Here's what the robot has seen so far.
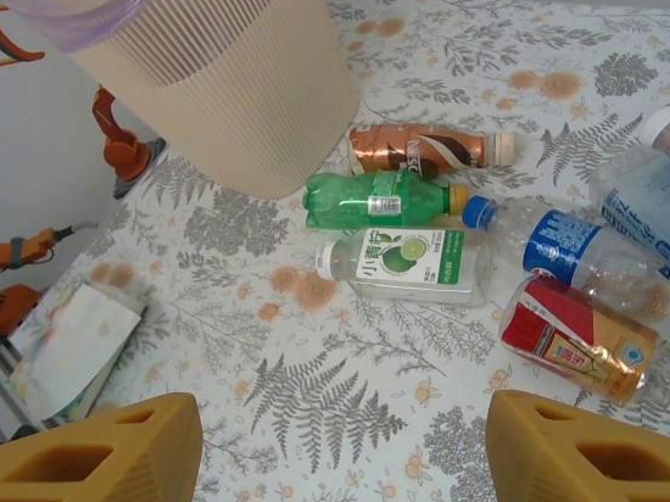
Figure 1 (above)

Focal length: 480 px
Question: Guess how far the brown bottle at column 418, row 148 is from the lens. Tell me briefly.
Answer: About 47.1 centimetres from the camera.

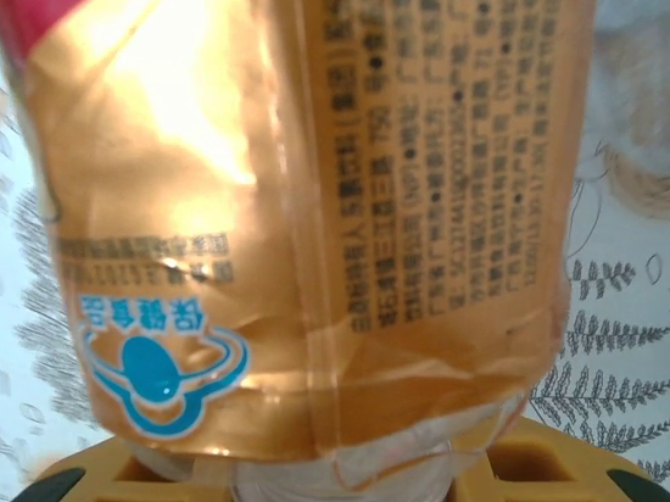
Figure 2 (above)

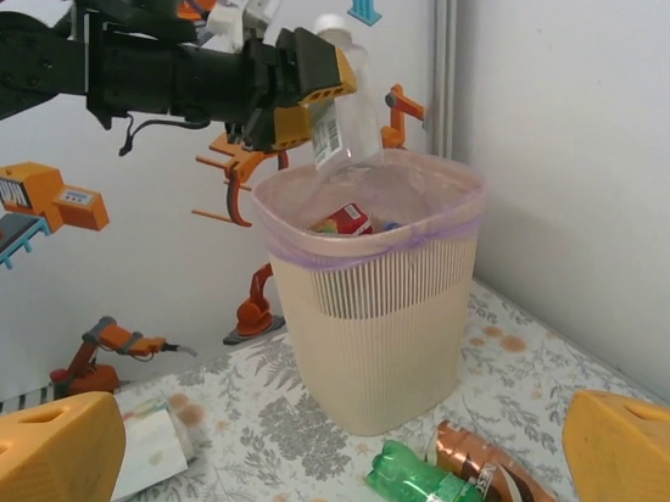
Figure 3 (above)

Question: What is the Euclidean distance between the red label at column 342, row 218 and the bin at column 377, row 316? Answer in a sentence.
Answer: I'd say 20.0 centimetres.

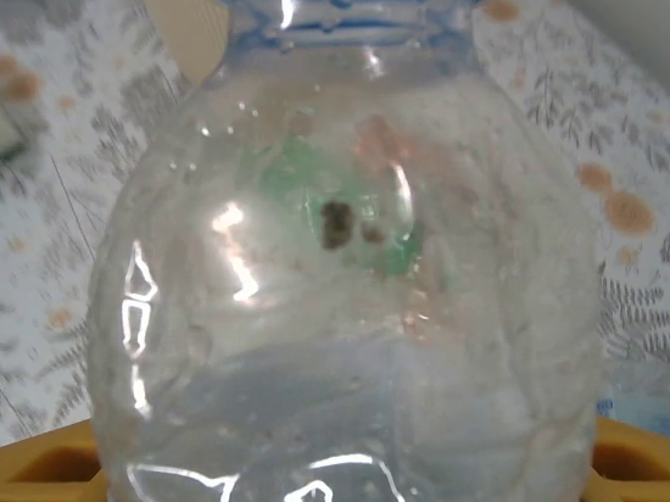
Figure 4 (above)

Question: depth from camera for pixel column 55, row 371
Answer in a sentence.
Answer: It's about 34.2 centimetres away.

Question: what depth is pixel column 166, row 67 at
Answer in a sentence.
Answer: It's 47.4 centimetres away.

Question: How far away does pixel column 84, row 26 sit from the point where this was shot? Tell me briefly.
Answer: Somewhere near 50.4 centimetres.

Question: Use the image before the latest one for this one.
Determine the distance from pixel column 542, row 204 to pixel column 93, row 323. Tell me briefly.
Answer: Around 74.6 centimetres, point to point.

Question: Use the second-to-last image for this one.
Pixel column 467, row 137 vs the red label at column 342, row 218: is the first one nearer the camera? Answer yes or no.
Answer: No

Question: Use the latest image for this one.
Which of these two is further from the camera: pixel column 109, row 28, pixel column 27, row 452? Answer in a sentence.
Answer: It would be pixel column 109, row 28.

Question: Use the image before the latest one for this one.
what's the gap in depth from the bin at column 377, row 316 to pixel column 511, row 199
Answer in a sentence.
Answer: Pixel column 511, row 199 is 33.6 centimetres farther back.

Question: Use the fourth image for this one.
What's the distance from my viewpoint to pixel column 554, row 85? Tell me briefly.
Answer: Close to 45.9 centimetres.

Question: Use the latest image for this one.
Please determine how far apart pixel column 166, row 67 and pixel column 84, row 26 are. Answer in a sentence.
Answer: The distance is about 11.6 centimetres.

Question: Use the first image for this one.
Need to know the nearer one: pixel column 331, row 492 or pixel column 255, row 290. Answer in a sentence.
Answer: Pixel column 331, row 492 is closest.

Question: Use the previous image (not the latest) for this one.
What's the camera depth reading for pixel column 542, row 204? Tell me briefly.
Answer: About 78.5 centimetres.

